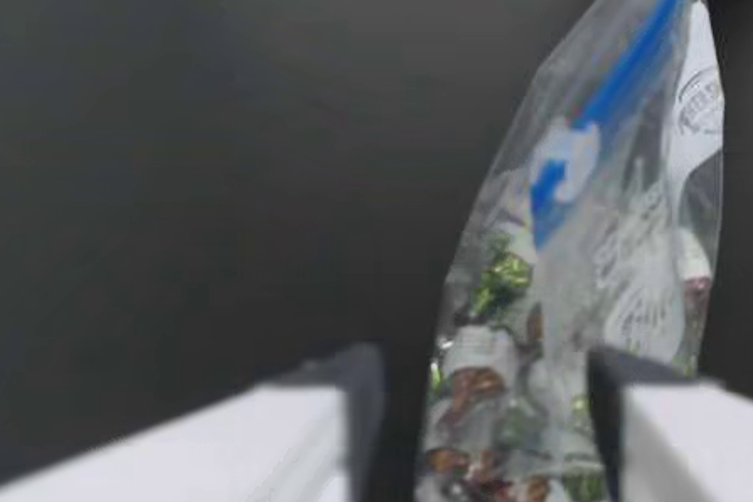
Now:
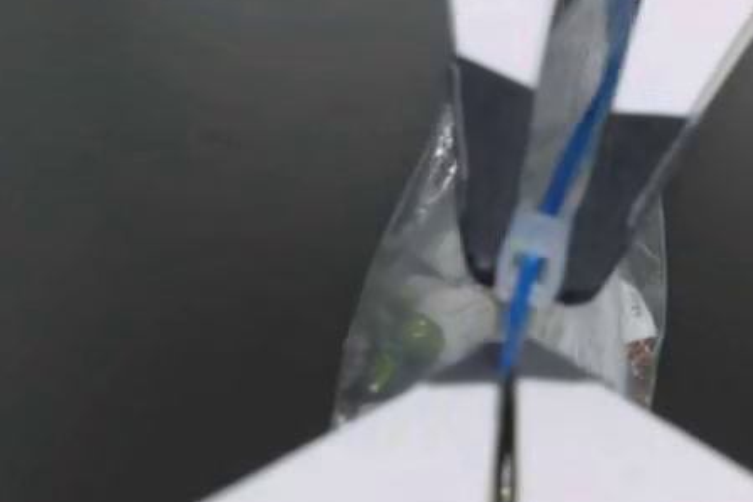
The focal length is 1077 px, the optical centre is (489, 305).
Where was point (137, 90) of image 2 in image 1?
[253, 60]
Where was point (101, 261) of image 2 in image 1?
[227, 206]
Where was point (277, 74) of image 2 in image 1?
[375, 49]
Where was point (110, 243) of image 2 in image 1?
[234, 191]
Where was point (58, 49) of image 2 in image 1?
[183, 23]
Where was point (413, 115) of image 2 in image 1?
[497, 88]
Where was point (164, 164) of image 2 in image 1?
[278, 125]
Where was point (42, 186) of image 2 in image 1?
[174, 140]
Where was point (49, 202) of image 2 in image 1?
[180, 155]
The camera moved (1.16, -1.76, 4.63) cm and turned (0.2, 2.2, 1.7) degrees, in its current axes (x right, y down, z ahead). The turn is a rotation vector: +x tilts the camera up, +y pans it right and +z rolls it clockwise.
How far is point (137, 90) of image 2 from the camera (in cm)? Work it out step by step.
Match in image 1: (253, 60)
Lens distortion: small
With the camera's turn undone = (253, 60) rotated by (-0.2, -2.2, -1.7) degrees = (202, 69)
Disparity in x = 202 - 137 = 65 px
Pixels from centre = 202 - 489 = -287 px
Depth = (focal length × move right - pixels from centre × move ahead) / disparity = (1077 × 1.16 - (-287) × 4.63) / 65 = (1249.32 - (-1328.81)) / 65 = 2578.13 / 65 = 39.7 cm
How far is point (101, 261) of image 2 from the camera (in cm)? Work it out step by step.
Match in image 1: (227, 206)
Lens distortion: small
With the camera's turn undone = (227, 206) rotated by (-0.2, -2.2, -1.7) degrees = (180, 217)
Disparity in x = 180 - 101 = 79 px
Pixels from centre = 180 - 489 = -309 px
Depth = (focal length × move right - pixels from centre × move ahead) / disparity = (1077 × 1.16 - (-309) × 4.63) / 79 = (1249.32 - (-1430.67)) / 79 = 2679.99 / 79 = 33.9 cm
